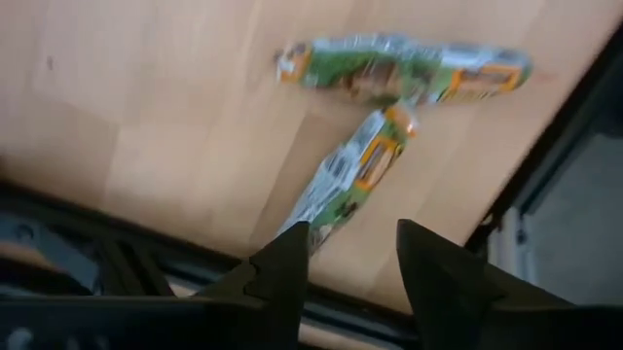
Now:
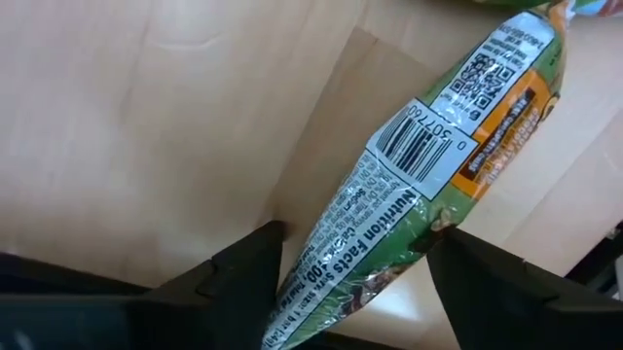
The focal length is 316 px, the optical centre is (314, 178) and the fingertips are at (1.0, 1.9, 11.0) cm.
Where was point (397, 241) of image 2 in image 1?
[329, 210]
